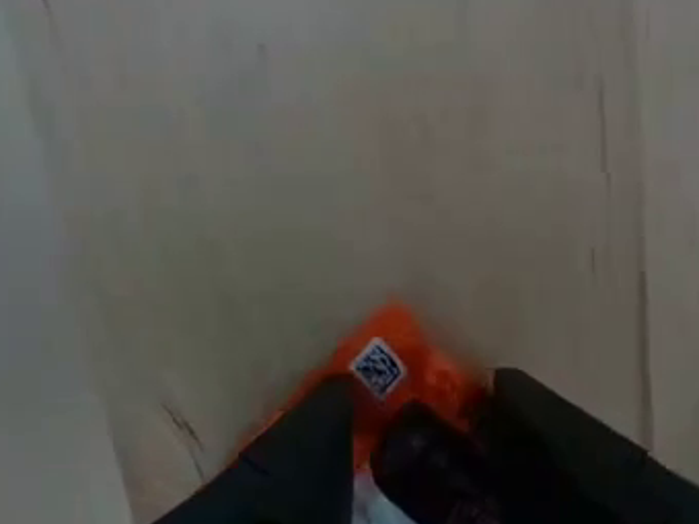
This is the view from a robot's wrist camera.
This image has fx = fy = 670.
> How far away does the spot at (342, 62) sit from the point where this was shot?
101 mm.
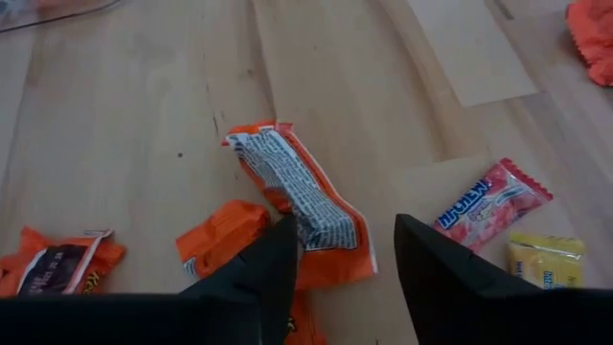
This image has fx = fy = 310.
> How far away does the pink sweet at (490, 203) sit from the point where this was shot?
126 mm.
